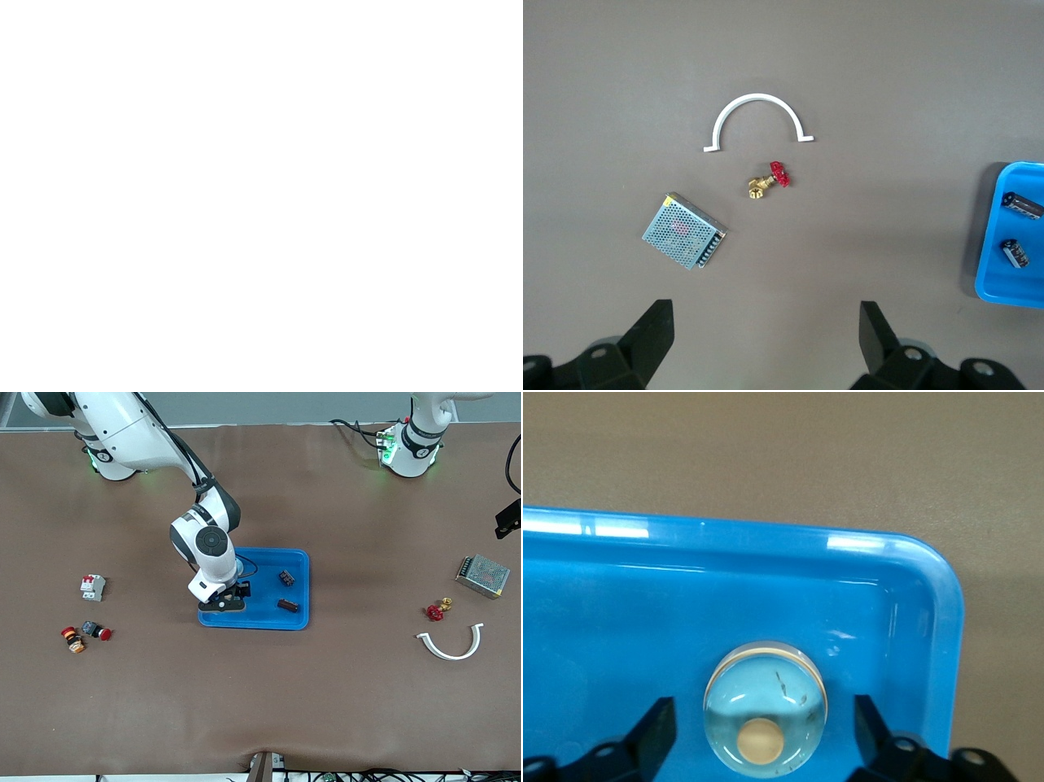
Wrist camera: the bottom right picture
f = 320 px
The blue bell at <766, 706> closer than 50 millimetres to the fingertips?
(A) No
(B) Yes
B
